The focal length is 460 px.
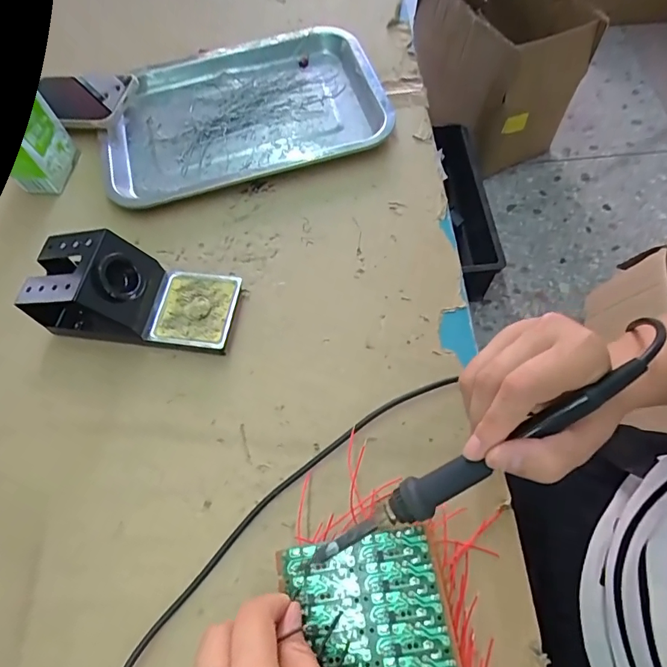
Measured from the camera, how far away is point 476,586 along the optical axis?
0.31m

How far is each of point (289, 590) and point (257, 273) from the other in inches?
10.57

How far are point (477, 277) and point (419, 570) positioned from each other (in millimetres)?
951

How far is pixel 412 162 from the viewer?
474 millimetres

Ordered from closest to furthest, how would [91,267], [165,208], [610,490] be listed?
[91,267], [610,490], [165,208]

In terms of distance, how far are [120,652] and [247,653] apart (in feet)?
0.54

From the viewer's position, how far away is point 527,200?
4.589ft

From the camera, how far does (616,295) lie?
0.94 m

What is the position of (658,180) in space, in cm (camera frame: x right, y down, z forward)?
(101.8, -47.7, 142.7)

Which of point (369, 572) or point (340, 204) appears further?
point (340, 204)

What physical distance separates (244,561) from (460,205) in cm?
106.6

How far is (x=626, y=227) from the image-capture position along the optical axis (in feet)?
4.31

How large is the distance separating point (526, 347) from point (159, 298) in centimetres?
30.6

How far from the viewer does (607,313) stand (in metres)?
0.94

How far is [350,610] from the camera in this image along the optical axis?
0.27 m

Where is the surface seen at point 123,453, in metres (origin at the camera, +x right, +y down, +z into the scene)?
(-0.169, 0.097, 0.368)

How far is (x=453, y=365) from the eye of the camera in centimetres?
37.7

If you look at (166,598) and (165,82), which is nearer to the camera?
(166,598)

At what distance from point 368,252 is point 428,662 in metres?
0.32

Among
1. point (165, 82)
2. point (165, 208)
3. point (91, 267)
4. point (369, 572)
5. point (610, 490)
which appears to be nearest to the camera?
point (369, 572)

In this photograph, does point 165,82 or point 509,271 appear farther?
point 509,271

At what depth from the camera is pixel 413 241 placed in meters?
0.43

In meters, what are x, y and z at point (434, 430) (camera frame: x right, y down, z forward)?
(0.079, 0.076, 0.355)
